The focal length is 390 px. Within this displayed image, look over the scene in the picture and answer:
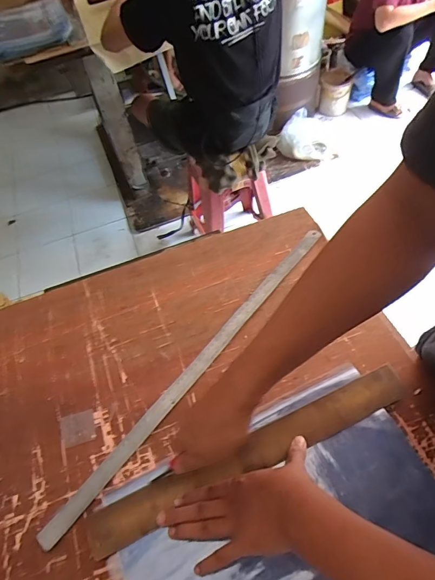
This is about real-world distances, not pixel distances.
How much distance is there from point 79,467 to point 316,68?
2.42 metres

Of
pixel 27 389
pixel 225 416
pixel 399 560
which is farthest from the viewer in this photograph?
pixel 27 389

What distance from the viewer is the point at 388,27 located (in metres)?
2.01

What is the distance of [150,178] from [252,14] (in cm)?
135.7

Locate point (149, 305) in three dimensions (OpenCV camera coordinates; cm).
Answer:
(-11.5, 2.7, 65.2)

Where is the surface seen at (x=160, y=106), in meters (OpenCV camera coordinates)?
(-0.213, -0.685, 1.441)

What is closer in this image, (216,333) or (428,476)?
(428,476)

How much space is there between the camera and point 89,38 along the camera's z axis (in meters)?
1.46

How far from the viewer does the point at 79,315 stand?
0.66 meters

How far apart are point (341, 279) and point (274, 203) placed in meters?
1.83

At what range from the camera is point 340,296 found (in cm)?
37.8

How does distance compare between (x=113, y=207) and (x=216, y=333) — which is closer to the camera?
(x=216, y=333)

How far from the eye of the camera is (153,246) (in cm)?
200.3

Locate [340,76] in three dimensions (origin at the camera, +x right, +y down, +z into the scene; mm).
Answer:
(774, -1346, 2430)

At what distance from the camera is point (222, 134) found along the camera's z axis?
4.094 feet

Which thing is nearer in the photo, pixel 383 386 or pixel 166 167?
pixel 383 386

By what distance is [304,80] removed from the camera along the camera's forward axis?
86.63 inches

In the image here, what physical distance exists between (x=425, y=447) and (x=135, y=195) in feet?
6.58

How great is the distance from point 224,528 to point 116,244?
1.87m

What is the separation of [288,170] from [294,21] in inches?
27.80

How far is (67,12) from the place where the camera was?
56.27 inches

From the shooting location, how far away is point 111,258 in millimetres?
2177

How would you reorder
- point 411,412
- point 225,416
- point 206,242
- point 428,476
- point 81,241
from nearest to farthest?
1. point 225,416
2. point 428,476
3. point 411,412
4. point 206,242
5. point 81,241
